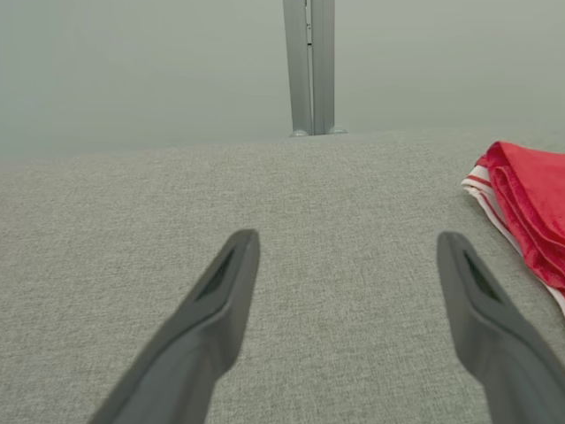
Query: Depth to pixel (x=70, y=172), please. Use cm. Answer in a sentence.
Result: The z-distance from the camera to pixel (x=70, y=172) is 40.2 centimetres.
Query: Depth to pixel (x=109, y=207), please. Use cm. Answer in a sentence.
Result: The z-distance from the camera to pixel (x=109, y=207) is 33.3 centimetres.
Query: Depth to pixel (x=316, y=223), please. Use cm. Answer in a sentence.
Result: The z-distance from the camera to pixel (x=316, y=223) is 28.9 centimetres.
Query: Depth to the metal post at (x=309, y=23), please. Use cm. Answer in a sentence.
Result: The z-distance from the camera to the metal post at (x=309, y=23) is 67.2 centimetres.
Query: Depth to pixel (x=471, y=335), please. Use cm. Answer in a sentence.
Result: The z-distance from the camera to pixel (x=471, y=335) is 8.3 centimetres.
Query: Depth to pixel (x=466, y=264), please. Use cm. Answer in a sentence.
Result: The z-distance from the camera to pixel (x=466, y=264) is 9.6 centimetres.
